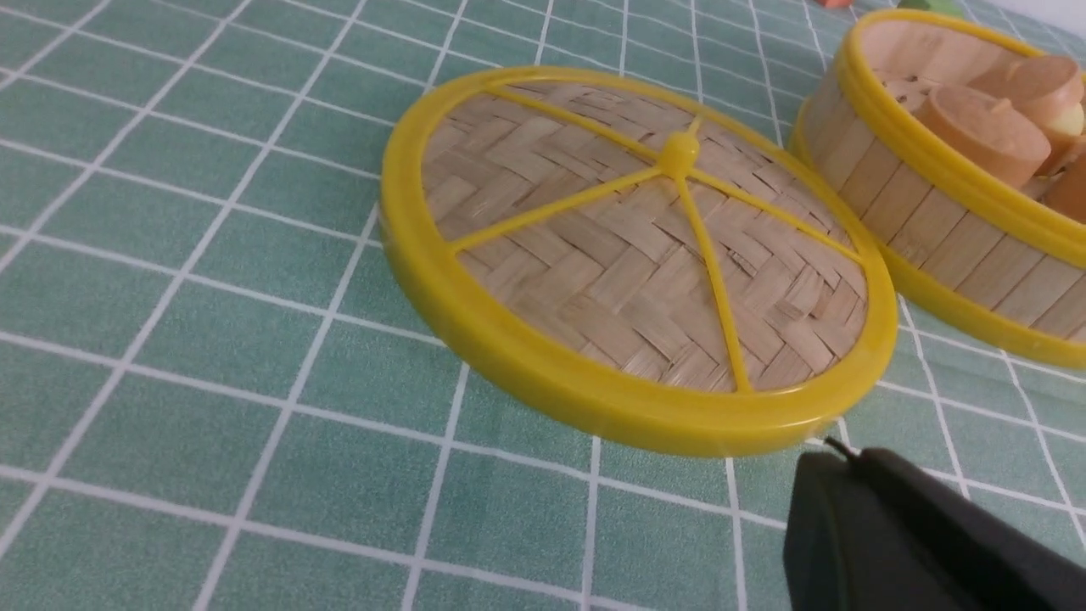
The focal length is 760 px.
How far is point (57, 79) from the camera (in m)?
0.288
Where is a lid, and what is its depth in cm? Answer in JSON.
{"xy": [974, 121], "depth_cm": 35.0}
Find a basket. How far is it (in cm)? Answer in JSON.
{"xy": [982, 251], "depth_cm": 33.1}
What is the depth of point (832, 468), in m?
0.107
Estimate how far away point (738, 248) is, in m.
0.290
